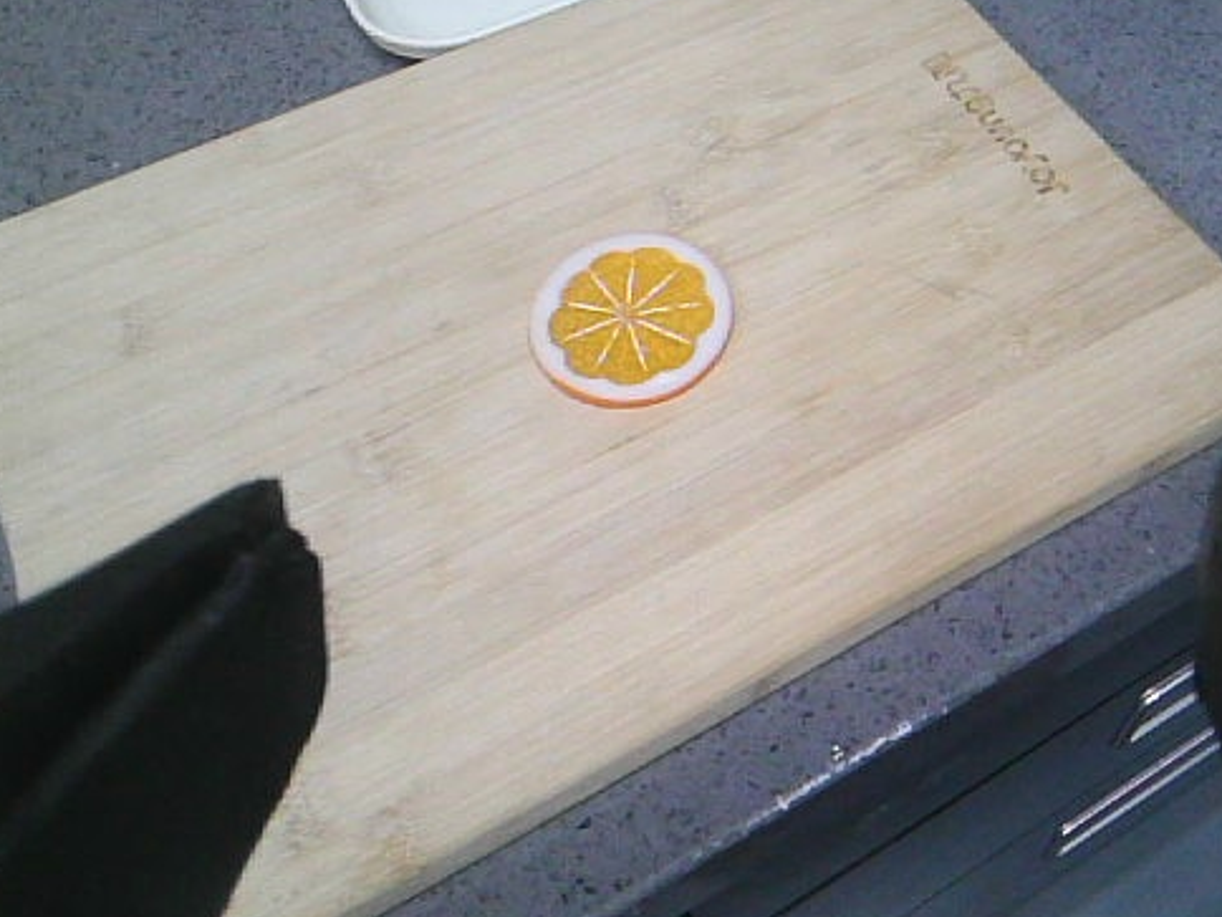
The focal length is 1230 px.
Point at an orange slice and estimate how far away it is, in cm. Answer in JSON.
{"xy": [634, 306], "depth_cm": 35.2}
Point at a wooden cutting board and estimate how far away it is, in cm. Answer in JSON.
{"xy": [983, 332], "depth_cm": 34.8}
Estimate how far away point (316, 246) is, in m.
0.370
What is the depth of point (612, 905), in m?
0.273
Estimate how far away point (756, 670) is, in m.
0.295
